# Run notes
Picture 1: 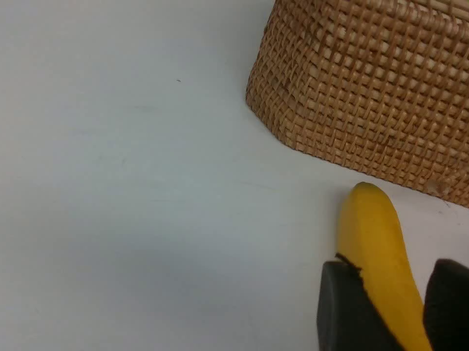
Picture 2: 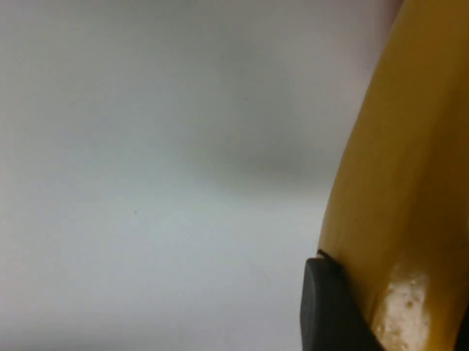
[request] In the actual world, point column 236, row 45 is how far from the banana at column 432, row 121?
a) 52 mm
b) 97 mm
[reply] b) 97 mm
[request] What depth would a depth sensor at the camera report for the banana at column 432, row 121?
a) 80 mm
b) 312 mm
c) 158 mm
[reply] a) 80 mm
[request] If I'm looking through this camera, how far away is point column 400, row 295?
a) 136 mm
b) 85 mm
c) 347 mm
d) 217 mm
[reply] b) 85 mm
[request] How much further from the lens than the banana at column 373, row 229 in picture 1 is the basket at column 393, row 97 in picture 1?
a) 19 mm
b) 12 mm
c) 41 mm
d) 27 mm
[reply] c) 41 mm
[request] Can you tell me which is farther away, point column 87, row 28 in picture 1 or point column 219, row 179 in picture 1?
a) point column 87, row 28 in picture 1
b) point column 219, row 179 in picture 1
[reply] a) point column 87, row 28 in picture 1
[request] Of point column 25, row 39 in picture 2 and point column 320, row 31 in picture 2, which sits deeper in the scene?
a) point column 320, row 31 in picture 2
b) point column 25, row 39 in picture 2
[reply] a) point column 320, row 31 in picture 2
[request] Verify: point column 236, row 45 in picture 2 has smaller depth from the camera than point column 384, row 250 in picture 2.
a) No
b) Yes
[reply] a) No
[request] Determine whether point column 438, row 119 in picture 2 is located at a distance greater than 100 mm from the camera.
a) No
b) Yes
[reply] a) No
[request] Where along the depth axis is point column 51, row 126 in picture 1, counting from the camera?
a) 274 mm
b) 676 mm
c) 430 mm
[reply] a) 274 mm
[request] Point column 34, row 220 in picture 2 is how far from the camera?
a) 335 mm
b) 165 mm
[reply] b) 165 mm
